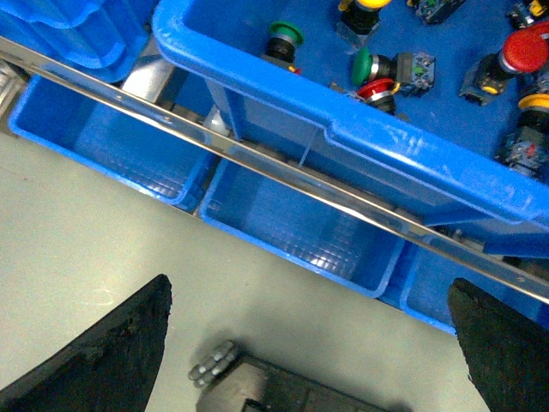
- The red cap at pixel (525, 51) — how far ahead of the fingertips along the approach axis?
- Around 250 millimetres.
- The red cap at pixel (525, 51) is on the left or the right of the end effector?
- Right.
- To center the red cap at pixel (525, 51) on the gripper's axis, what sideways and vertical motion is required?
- 212 millimetres to the right / 42 millimetres up.
